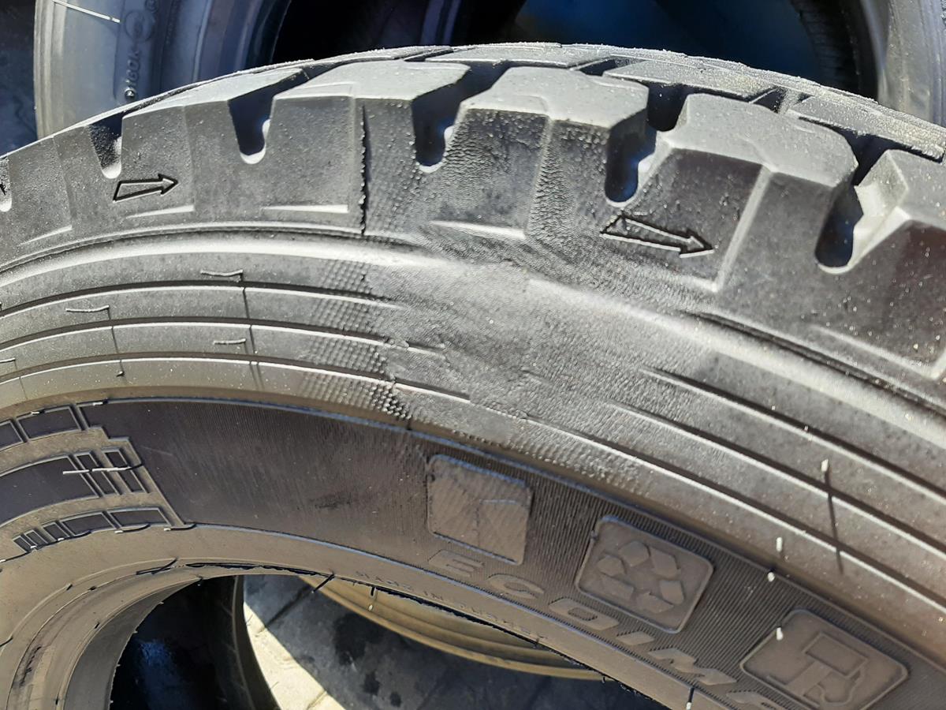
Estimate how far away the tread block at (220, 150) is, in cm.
24.7
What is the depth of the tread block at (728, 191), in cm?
19.4
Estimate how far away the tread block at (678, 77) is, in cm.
23.6
